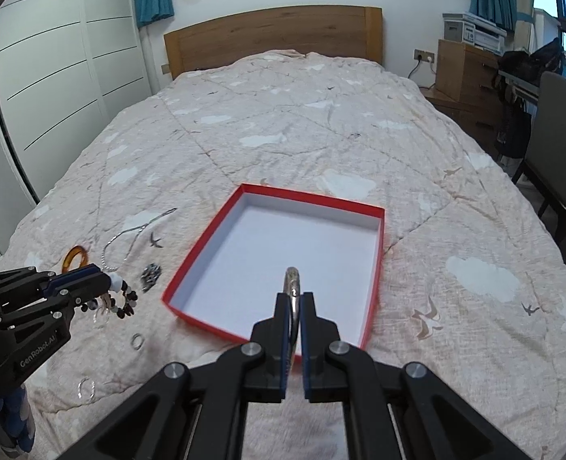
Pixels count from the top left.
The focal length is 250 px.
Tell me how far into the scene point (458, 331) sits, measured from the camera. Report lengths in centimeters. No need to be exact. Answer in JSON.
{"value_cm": 20}
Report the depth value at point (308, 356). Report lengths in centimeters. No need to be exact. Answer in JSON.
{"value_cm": 8}
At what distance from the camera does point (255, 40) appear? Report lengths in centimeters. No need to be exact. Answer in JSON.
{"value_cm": 134}
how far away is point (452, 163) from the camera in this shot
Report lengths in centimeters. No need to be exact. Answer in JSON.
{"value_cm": 42}
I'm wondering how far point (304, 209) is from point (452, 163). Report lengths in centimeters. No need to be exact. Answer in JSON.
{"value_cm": 35}
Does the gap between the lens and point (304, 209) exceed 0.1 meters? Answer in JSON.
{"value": true}
